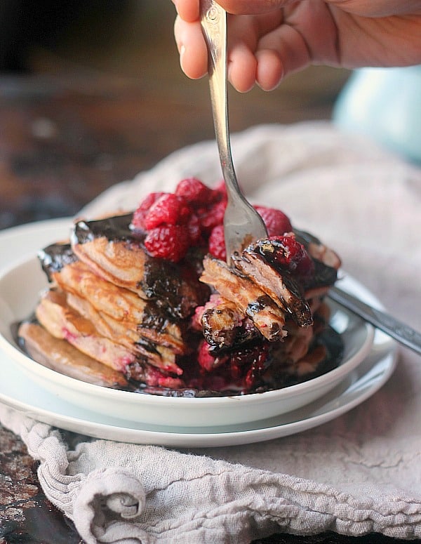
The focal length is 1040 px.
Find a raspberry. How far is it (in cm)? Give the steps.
Position in the image: (168, 211)
Edge pixels: (144, 219), (188, 205)
Apparent span = √((188 - 144)² + (219 - 205)²) = 46 px
Real span ≈ 2.0 cm
Distance = focal length · real span / apparent span = 1040 · 2.0 / 46 = 45.2 cm
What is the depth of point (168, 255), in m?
0.449
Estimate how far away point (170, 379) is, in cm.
43.5
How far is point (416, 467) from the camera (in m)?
0.436
